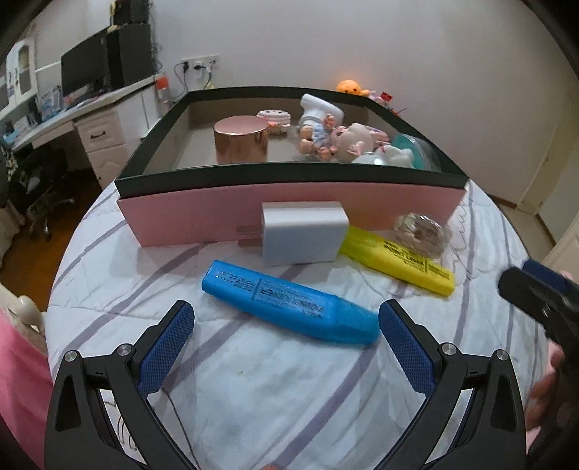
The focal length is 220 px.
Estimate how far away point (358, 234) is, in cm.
14.8
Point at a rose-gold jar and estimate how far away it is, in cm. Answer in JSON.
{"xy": [240, 136], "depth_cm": 15.1}
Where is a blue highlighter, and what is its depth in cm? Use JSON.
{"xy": [290, 306], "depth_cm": 11.0}
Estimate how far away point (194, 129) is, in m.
0.270
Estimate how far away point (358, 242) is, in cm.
14.4
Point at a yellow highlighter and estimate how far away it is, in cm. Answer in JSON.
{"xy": [364, 247], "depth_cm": 14.3}
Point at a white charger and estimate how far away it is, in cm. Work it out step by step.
Pixel: (298, 232)
Opposite edges: (261, 234), (346, 232)
Size in pixels = √((346 - 261)² + (234 - 232)²) = 85 px
Actual size ≈ 5.0 cm
Distance from the camera = focal length × actual size / size in pixels = 220 × 5.0 / 85 = 12.9 cm
